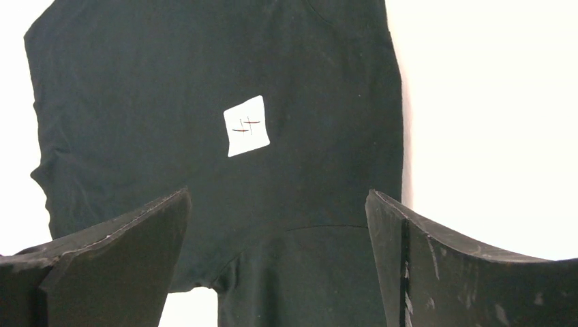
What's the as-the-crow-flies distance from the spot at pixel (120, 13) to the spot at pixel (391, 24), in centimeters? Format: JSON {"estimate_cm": 36.7}
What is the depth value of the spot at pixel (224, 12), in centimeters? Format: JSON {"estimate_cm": 29.6}
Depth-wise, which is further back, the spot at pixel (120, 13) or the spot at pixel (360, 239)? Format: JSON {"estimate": "spot at pixel (120, 13)"}
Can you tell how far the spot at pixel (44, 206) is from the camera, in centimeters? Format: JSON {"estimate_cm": 52.6}
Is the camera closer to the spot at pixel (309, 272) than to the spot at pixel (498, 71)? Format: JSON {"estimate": false}
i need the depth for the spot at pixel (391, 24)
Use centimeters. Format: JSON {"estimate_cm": 21.3}
